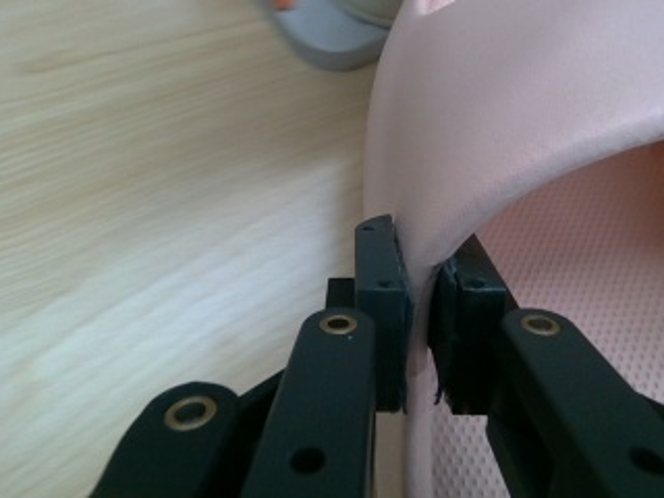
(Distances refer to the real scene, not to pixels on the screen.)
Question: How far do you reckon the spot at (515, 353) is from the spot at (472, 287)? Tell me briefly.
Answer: Roughly 0.6 inches.

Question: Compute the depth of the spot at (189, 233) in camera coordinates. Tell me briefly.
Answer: Somewhere near 6.8 inches.

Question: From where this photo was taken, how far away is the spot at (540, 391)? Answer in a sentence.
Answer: It's roughly 2.3 inches from the lens.

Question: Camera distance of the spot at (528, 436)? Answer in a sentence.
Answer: It's about 2.6 inches away.

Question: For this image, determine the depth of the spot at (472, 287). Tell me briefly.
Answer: 3.0 inches.

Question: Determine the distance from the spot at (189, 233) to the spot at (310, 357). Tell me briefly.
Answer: 4.7 inches or so.

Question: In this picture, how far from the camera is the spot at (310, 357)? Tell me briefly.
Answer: Depth: 2.7 inches.

